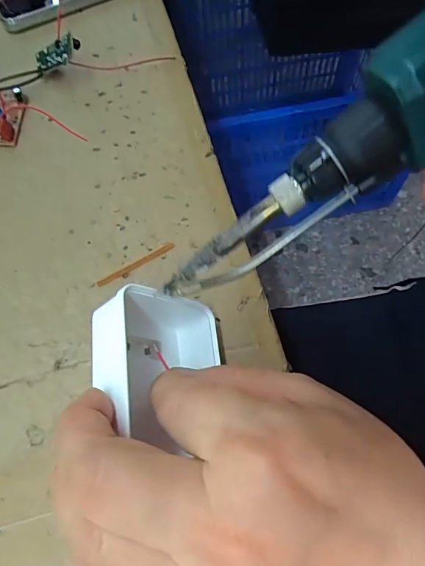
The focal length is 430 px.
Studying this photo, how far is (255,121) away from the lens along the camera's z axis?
78.0 centimetres

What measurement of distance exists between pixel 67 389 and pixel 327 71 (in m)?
1.324

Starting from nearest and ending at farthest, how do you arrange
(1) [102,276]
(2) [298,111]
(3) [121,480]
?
(3) [121,480], (1) [102,276], (2) [298,111]

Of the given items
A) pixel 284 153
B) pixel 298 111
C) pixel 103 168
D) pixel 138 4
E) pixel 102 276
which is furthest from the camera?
pixel 284 153

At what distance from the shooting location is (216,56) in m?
1.191

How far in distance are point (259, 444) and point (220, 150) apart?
31.70 inches

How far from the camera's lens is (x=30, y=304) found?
0.231 metres

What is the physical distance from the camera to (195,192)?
10.01 inches

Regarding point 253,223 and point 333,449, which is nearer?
point 333,449

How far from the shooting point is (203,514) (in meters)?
0.110

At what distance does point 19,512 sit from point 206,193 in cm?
18.7

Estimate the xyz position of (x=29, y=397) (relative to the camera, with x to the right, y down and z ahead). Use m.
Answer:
(-0.090, 0.056, 0.210)

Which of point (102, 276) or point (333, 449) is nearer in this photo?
point (333, 449)

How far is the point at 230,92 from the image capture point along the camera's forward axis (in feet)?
4.235

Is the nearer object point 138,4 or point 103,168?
point 103,168

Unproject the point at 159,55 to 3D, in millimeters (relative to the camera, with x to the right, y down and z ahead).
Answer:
(-38, -164, 307)

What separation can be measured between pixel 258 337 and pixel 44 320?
0.113m

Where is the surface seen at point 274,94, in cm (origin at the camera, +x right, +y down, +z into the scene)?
(19.8, -60.0, 135.4)

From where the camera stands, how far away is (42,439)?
0.660ft

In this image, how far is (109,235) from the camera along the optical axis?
0.246 m

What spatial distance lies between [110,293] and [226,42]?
1.154 m

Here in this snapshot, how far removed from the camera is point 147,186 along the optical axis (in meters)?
0.259

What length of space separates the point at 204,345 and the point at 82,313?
70 mm
